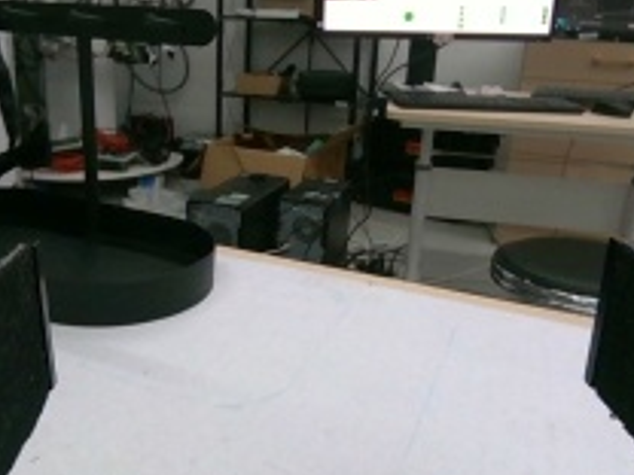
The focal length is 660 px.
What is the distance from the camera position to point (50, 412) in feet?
1.04

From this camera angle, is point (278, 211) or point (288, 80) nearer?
point (278, 211)

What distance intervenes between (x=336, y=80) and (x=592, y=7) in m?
1.51

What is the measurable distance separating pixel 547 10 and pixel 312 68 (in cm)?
178.8

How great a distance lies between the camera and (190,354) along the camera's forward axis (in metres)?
0.38

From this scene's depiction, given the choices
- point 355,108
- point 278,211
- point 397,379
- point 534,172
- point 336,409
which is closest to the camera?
point 336,409

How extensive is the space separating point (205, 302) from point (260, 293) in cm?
4.3

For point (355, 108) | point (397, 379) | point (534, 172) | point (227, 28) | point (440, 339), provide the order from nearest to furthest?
point (397, 379) < point (440, 339) < point (534, 172) < point (355, 108) < point (227, 28)

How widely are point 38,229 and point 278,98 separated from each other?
8.995 ft

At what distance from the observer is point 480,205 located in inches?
76.94

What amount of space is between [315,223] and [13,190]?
1.36 meters

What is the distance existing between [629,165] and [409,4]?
3.927ft

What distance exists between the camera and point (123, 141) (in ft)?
9.99

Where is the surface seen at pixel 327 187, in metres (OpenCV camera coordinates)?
(0.028, -0.156, 2.085)

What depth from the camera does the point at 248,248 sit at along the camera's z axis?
179.8cm

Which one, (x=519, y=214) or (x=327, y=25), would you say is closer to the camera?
(x=327, y=25)

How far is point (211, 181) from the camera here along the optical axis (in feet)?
9.26

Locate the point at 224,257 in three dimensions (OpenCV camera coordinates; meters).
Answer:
(-0.077, 0.016, 0.542)

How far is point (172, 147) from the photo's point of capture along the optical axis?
3.35 metres

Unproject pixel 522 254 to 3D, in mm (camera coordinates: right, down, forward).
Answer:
(391, 33, 1318)

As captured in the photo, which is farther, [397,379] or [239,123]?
[239,123]

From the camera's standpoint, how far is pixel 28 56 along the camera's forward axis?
2.74 metres

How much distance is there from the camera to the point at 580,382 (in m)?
0.39
